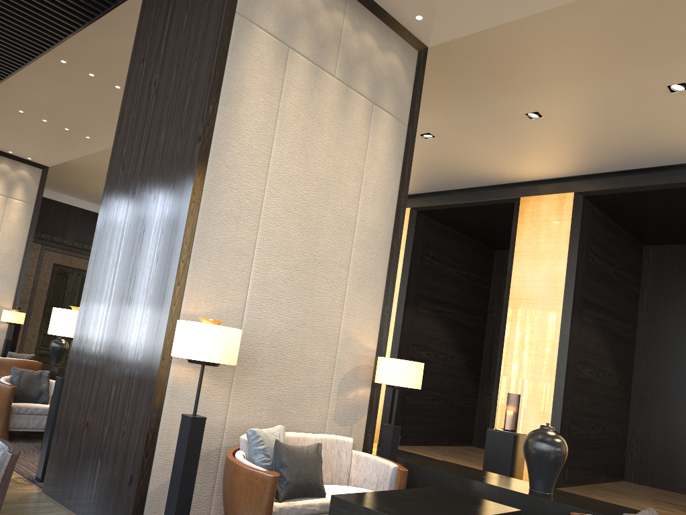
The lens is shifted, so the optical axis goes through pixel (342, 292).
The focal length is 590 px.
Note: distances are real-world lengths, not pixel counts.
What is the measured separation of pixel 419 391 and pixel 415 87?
6.54m

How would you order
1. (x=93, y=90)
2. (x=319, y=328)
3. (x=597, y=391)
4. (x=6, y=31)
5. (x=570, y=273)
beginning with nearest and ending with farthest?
(x=319, y=328), (x=6, y=31), (x=93, y=90), (x=570, y=273), (x=597, y=391)

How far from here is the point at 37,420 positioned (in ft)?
19.7

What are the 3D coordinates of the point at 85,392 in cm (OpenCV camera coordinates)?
(-178, 69, 410)

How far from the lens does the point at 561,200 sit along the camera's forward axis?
871 cm

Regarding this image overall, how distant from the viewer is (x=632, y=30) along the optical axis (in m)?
5.09

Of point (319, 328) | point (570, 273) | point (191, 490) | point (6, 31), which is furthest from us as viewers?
point (570, 273)

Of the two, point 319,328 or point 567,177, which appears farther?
point 567,177

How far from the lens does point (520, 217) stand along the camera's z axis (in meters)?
9.10

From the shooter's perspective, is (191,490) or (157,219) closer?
(191,490)

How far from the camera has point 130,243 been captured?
407cm

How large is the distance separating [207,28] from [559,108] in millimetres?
4298

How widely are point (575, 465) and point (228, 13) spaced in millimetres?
7570

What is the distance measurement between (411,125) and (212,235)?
238 centimetres

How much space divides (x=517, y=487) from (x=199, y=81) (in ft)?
11.7

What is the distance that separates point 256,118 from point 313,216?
2.71 ft

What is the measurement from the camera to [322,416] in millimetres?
4575

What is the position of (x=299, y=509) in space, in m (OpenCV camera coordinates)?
(-0.26, 1.30, 3.56)

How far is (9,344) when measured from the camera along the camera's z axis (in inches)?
426

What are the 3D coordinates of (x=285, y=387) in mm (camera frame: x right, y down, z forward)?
(-415, 689, 4292)

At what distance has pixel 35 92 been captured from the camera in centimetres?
791

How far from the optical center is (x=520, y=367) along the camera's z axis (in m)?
8.64

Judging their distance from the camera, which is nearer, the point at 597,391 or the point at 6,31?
the point at 6,31
